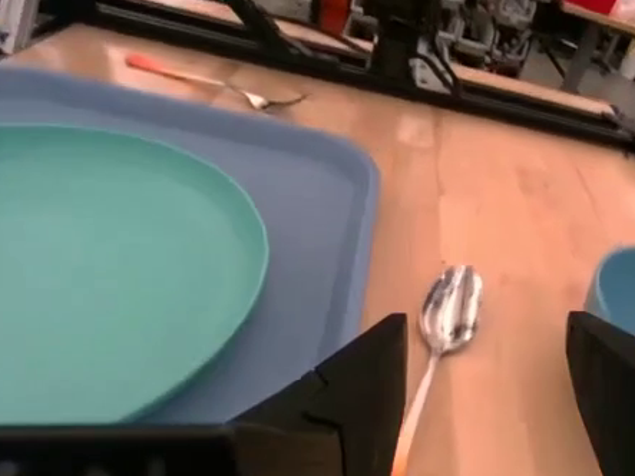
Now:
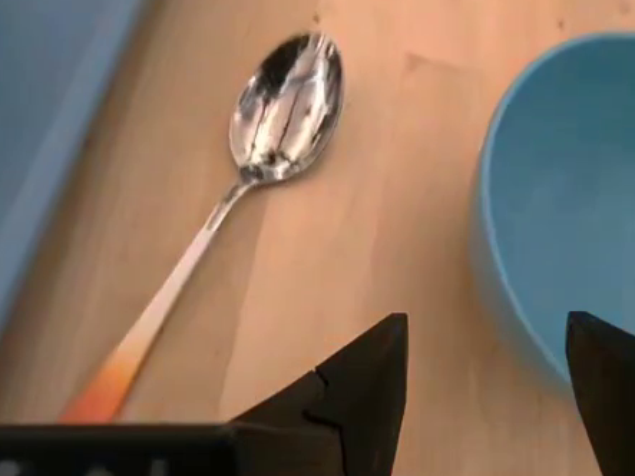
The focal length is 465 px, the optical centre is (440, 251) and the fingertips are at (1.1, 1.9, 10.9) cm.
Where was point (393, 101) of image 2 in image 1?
[496, 301]
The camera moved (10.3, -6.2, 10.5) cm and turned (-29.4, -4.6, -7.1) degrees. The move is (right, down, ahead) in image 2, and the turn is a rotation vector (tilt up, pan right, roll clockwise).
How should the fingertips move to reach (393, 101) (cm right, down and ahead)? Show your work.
Match in image 1: (496, 301)
Lens distortion: small
Corrected for the turn = (496, 301) rotated by (29.4, 4.6, 7.1) degrees = (550, 61)
Parallax in x = 550 - 393 = 157 px
Pixels from centre = 550 - 440 = 110 px
Depth = (focal length · move right - pixels from centre · move ahead) / parallax = (465 · 10.3 - 110 · 10.5) / 157 = (4789.5 - 1155) / 157 = 3634.5 / 157 = 23.1 cm
Right of the camera = (x - centre x) · depth / focal length = (393 - 440) · 23.1 / 465 = -2.3 cm
Down from the camera = (y - centre y) · depth / focal length = (101 - 251) · 23.1 / 465 = -7.5 cm
From the fingertips = (right, down, depth) - fingertips = (-2.3, -7.5, 23.1) - (1.1, 1.9, 10.9) = (-3.4, -9.4, 12.2) cm
Between the fingers? no
